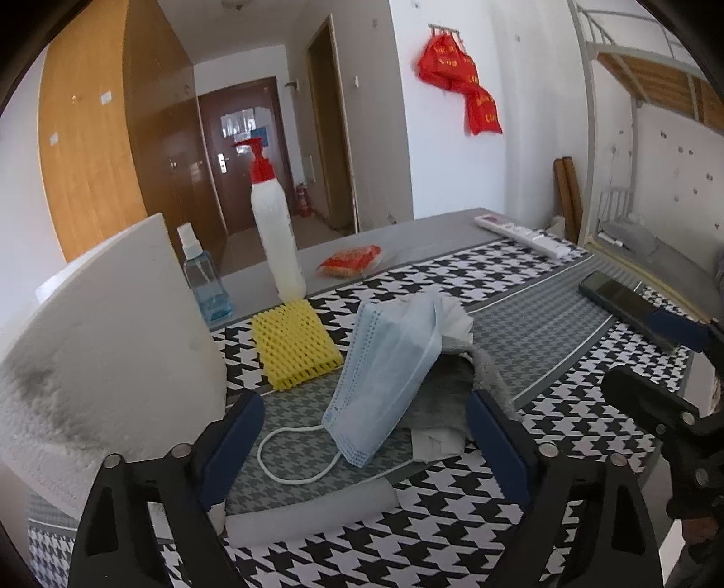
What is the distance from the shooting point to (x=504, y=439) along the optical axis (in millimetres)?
72

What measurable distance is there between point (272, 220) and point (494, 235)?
0.372 m

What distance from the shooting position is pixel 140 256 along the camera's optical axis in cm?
12.4

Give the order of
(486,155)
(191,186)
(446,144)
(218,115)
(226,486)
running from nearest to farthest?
1. (226,486)
2. (446,144)
3. (486,155)
4. (191,186)
5. (218,115)

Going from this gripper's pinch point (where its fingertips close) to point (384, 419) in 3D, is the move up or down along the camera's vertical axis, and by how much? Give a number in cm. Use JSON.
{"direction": "down", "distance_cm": 2.4}

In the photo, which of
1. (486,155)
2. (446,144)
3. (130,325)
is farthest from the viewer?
(486,155)

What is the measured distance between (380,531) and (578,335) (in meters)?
0.254

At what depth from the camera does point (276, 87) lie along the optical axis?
2552mm

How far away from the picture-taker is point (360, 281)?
35.5cm

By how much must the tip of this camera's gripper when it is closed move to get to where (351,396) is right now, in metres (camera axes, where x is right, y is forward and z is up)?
(-0.008, 0.036, -0.015)

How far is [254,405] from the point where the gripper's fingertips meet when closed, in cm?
5.4

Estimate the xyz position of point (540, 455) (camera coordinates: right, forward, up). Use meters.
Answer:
(0.051, 0.061, -0.041)

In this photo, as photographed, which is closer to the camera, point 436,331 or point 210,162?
point 436,331

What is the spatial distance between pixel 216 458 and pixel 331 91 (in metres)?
2.884

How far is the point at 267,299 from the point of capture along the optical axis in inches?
13.72

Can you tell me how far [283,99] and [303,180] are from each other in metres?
1.223

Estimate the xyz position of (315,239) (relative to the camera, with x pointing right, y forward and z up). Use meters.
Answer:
(-0.493, 2.696, 0.754)

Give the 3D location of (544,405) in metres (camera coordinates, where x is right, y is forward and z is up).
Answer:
(0.138, 0.174, -0.070)

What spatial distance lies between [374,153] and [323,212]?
163.8 centimetres

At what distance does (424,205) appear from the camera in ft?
4.456

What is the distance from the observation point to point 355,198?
2.011 m

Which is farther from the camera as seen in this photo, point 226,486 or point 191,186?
point 191,186

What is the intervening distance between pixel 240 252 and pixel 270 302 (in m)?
2.767

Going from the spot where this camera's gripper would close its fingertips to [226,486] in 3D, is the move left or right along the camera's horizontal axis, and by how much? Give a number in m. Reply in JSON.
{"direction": "left", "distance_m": 0.043}

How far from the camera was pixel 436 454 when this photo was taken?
0.529 ft

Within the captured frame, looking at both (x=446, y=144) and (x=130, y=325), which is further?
(x=446, y=144)

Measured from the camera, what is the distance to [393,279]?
1.142 ft
